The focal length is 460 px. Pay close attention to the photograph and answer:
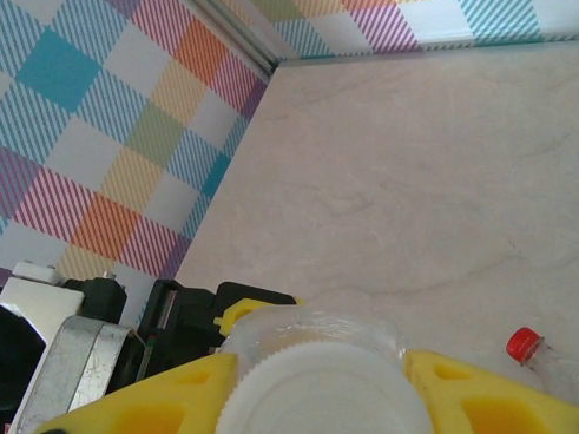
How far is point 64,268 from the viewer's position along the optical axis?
2.392 ft

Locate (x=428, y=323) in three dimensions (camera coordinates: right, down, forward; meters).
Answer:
(0.151, 0.116, 0.498)

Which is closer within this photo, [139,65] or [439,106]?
[439,106]

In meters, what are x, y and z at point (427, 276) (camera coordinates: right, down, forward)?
(0.157, 0.068, 0.521)

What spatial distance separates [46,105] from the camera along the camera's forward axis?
670 millimetres

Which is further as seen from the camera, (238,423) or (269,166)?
(269,166)

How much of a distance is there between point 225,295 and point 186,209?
0.656 meters

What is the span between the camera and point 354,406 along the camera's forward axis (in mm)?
68

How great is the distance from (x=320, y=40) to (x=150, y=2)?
0.932 ft

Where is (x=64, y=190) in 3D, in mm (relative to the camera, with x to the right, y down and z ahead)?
(-336, -40, 708)

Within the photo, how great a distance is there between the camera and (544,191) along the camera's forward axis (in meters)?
0.479

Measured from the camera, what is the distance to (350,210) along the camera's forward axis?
0.628 metres

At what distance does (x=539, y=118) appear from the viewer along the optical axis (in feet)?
1.688

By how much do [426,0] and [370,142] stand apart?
0.661 ft

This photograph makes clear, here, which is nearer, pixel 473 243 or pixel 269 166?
pixel 473 243

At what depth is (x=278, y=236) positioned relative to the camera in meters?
0.691

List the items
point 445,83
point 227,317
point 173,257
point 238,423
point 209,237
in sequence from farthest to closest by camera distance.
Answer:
point 173,257 > point 209,237 > point 445,83 > point 227,317 > point 238,423

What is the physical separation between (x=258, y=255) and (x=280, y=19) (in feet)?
1.329

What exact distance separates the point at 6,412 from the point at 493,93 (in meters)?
0.574

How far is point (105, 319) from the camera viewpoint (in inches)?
7.10

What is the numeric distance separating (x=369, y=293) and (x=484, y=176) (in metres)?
0.193

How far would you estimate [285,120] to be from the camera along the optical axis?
794 mm

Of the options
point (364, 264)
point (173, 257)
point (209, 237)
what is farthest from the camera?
point (173, 257)
